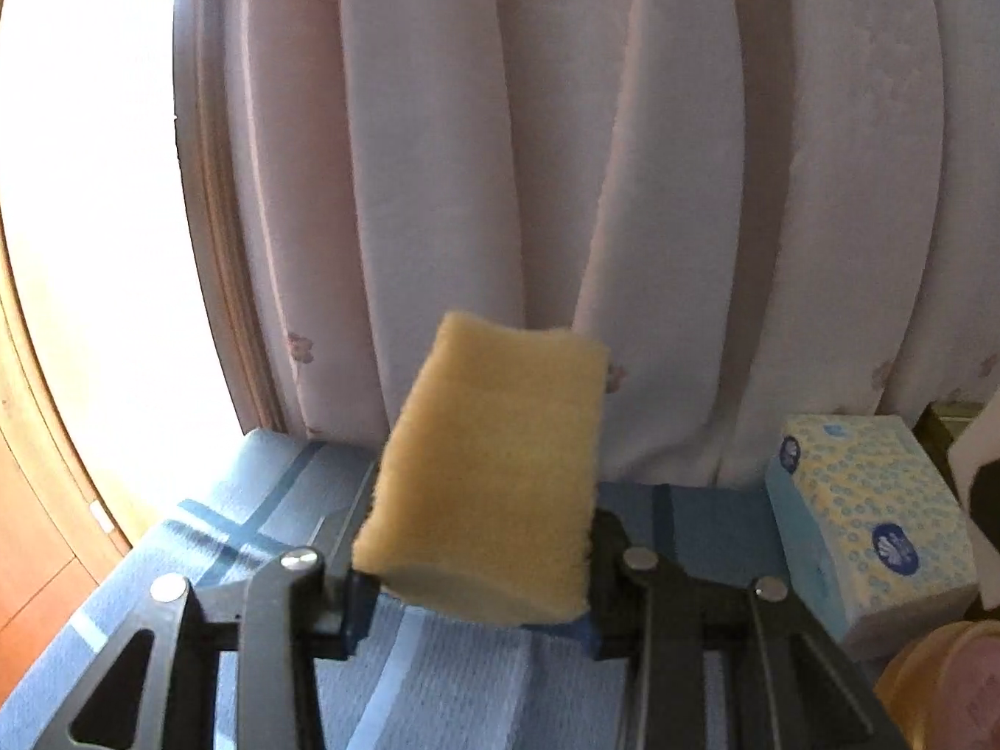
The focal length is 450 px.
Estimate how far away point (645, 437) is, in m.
0.223
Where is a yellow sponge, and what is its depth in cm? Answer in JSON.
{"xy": [476, 530], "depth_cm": 7.5}
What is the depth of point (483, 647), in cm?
15.3
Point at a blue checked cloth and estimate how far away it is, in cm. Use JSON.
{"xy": [447, 715], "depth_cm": 12.7}
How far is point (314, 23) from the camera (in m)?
0.140
